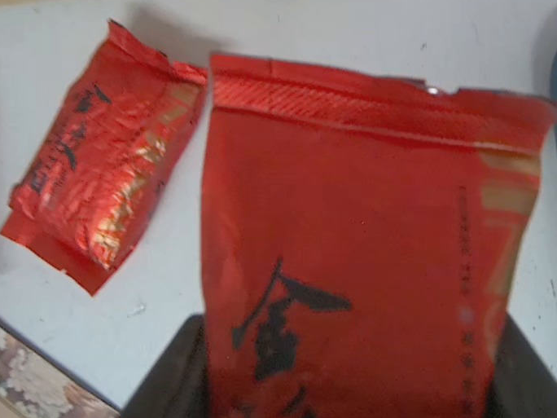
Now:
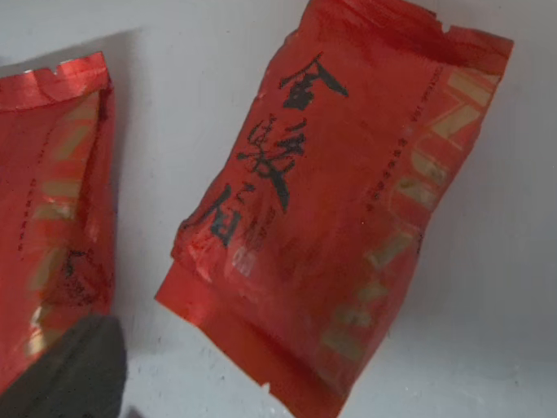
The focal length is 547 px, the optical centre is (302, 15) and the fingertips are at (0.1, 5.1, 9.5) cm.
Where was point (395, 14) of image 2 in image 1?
[146, 54]
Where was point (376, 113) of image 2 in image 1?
[126, 112]
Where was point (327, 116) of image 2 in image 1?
[98, 115]
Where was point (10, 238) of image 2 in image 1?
out of view
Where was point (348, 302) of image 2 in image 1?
[108, 219]
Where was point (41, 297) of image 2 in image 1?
out of view
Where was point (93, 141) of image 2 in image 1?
out of view
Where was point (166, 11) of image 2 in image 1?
[9, 53]
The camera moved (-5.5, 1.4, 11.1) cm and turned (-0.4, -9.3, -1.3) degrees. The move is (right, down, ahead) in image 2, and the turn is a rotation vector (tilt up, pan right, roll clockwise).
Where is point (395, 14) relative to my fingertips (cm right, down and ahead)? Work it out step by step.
Same point in image 1: (146, 54)
Lens distortion: small
Corrected for the turn = (146, 54) rotated by (0.4, 9.3, 1.3) degrees = (238, 47)
Parallax in x = 238 − 395 = -157 px
Pixels from centre = 238 − 302 = -64 px
Depth = (focal length × move right − pixels from centre × move ahead) ÷ parallax = (547 × (-5.5) − (-64) × 11.1) ÷ (-157) = (-3008.5 − (-710.4)) ÷ (-157) = -2298.1 ÷ (-157) = 14.6 cm
Right of the camera = (x − centre x) × depth ÷ focal length = (395 − 302) × 14.6 ÷ 547 = 2.5 cm
Down from the camera = (y − centre y) × depth ÷ focal length = (14 − 15) × 14.6 ÷ 547 = 0.0 cm
From the fingertips = (right, down, depth) − fingertips = (2.5, 0.0, 14.6) − (0.1, 5.1, 9.5) = (2.4, -5.1, 5.1) cm
Between the fingers? no
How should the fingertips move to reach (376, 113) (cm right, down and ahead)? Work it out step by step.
Same point in image 1: (126, 112)
Lens distortion: small
Corrected for the turn = (126, 112) rotated by (0.4, 9.3, 1.3) degrees = (218, 102)
Parallax in x = 218 − 376 = -158 px
Pixels from centre = 218 − 302 = -84 px
Depth = (focal length × move right − pixels from centre × move ahead) ÷ parallax = (547 × (-5.5) − (-84) × 11.1) ÷ (-158) = (-3008.5 − (-932.4)) ÷ (-158) = -2076.1 ÷ (-158) = 13.1 cm
Right of the camera ≈ 1.8 cm
Down from the camera ≈ 2.2 cm
From the fingertips = (right, down, depth) − fingertips = (1.8, 2.2, 13.1) − (0.1, 5.1, 9.5) = (1.7, -2.9, 3.6) cm
Between the fingers? no
